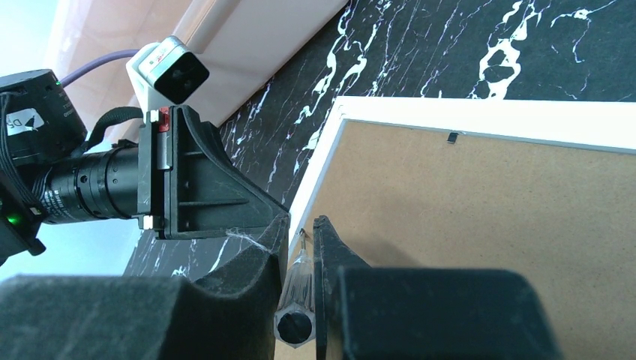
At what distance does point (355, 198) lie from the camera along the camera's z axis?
0.682ft

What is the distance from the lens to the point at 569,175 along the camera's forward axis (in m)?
0.126

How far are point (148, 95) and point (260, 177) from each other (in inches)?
5.46

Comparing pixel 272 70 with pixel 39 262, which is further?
pixel 39 262

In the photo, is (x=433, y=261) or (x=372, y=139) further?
(x=372, y=139)

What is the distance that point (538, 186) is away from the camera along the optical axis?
0.434 ft

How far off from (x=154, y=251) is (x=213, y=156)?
387 millimetres

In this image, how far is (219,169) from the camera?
24.5 centimetres

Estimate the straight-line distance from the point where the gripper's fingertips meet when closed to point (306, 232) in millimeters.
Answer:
85

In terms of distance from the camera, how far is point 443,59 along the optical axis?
0.711 ft

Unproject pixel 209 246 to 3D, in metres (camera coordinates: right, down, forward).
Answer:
(-0.132, 0.076, 0.393)

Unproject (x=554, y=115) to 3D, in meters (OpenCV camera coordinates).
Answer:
(0.098, -0.028, 0.133)

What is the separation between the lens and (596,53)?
0.150 m

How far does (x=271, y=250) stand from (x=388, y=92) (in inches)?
7.28

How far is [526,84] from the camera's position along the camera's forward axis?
170 millimetres

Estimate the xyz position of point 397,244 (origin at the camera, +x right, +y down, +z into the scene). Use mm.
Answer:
(42, 32, 173)

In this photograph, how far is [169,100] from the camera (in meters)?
0.269

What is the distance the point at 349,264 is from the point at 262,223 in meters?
0.160

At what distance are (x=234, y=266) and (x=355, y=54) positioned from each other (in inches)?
10.09

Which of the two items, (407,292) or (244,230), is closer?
(407,292)

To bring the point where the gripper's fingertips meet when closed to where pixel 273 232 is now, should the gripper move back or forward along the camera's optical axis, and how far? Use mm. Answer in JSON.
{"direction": "back", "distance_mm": 33}

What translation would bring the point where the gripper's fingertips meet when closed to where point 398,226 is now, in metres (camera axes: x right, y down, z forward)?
(0.051, 0.006, 0.028)

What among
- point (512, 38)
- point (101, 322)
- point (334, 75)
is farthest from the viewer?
point (334, 75)

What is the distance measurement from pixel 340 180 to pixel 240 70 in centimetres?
23.2

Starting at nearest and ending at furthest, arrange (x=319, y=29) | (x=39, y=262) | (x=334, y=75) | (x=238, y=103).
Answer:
(x=334, y=75)
(x=319, y=29)
(x=238, y=103)
(x=39, y=262)

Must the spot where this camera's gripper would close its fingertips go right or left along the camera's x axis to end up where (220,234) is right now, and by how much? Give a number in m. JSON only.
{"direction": "left", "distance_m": 0.063}

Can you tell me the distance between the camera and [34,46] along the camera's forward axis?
49.6 cm
